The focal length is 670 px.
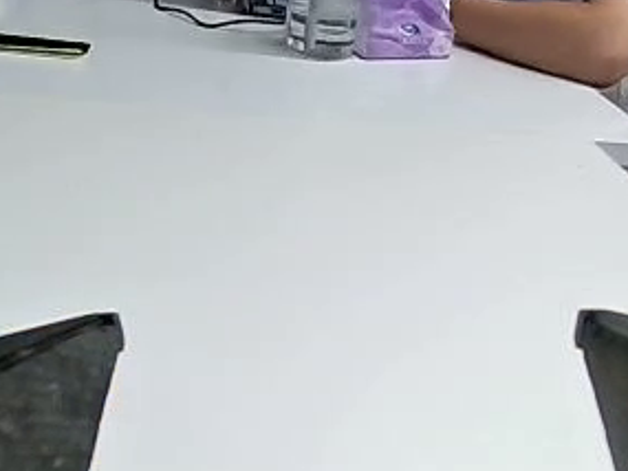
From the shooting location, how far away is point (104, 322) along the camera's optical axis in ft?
0.328

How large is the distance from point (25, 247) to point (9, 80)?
25.7 cm

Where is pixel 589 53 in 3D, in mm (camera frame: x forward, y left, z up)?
(768, -318, 209)

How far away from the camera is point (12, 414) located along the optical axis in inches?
2.93

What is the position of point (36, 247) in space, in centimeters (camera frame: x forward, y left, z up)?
(37.5, 14.8, -0.8)

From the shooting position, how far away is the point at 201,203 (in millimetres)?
432

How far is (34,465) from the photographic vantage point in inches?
3.07

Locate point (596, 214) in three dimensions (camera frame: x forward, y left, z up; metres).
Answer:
(0.477, -0.206, 0.015)

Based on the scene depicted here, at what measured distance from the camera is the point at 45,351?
0.082 metres

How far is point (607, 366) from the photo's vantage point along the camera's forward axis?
88 millimetres

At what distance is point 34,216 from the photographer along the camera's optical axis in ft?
1.316

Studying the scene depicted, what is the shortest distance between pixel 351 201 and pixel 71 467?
37.6 cm

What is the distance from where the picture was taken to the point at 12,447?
0.074m

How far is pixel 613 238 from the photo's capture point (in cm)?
44.6
